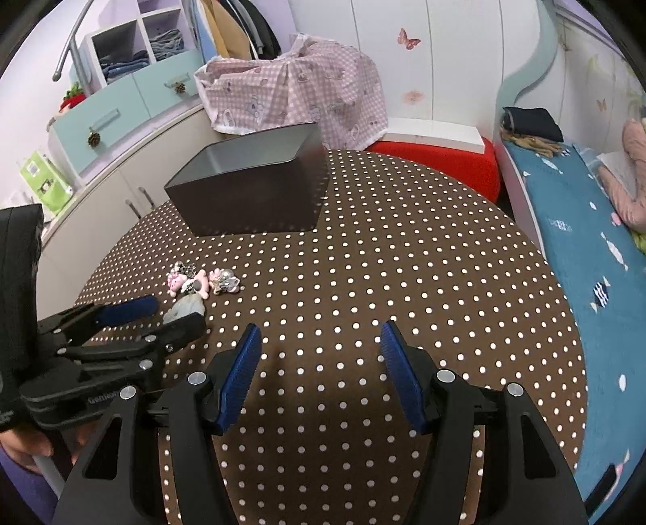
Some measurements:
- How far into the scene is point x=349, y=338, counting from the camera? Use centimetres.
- In this image, the depth of point x=349, y=338 is roughly 14.8 cm.
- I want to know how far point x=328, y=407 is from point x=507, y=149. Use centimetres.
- distance from point x=328, y=407 to point x=507, y=149 is roughly 129.8 cm
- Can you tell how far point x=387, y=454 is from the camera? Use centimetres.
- Point x=387, y=454 sits 9.9 cm from the camera.
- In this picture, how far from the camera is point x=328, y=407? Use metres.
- The distance between the lens and point x=328, y=407 is 0.123 m.
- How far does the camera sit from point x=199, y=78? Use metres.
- Seen from the camera, point x=199, y=78 lies at a depth of 0.731 m.
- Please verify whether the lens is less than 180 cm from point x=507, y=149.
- yes
